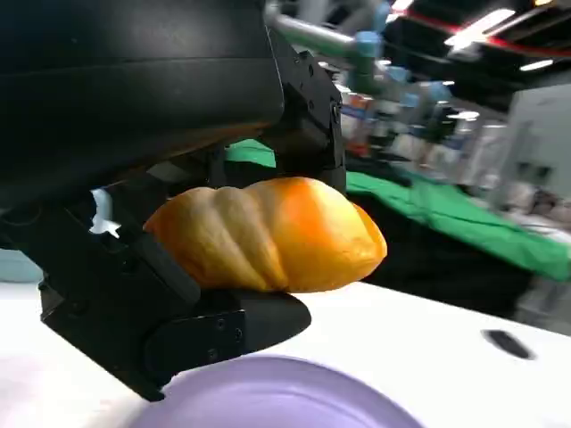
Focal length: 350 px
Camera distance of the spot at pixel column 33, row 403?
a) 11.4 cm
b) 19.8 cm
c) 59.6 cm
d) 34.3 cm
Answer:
b) 19.8 cm
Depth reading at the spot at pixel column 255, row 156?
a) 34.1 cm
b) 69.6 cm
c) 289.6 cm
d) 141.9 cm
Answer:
b) 69.6 cm
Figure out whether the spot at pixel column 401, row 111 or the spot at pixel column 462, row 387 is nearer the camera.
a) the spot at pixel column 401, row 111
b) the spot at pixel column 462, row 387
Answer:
b) the spot at pixel column 462, row 387
